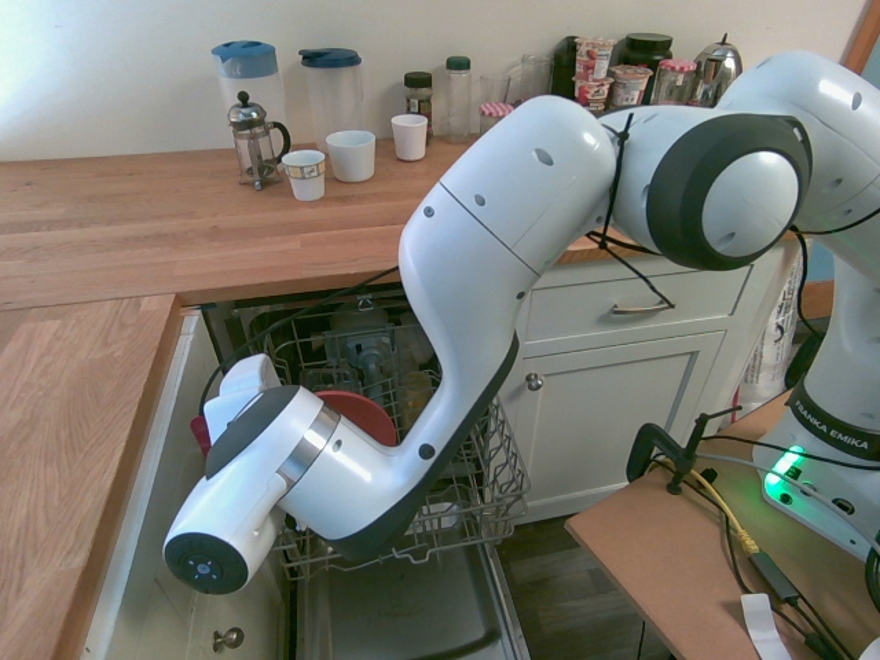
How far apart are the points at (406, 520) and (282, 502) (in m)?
0.107
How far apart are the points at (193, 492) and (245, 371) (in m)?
0.157
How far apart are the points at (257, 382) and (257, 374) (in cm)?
1.0
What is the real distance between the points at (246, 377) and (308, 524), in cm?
19.1
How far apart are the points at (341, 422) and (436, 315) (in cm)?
16.5
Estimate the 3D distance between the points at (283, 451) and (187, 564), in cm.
11.6
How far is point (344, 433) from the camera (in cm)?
46.9
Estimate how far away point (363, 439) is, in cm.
48.4
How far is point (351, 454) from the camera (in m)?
0.461
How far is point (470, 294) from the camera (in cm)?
35.9
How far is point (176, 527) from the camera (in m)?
0.431
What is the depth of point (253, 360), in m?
0.611
